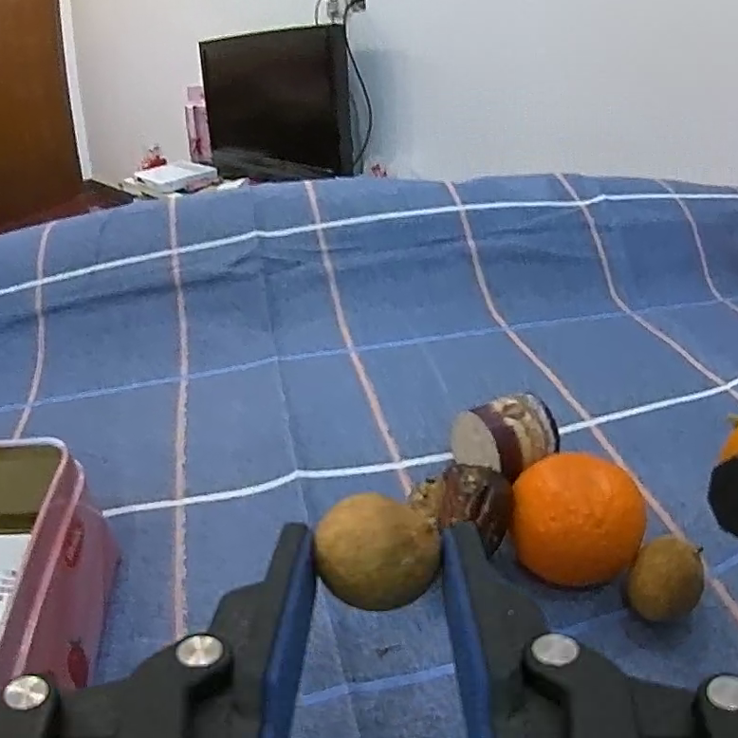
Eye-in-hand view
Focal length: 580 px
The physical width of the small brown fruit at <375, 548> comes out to 0.026 meters.
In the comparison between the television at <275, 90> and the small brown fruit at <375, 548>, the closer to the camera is the small brown fruit.
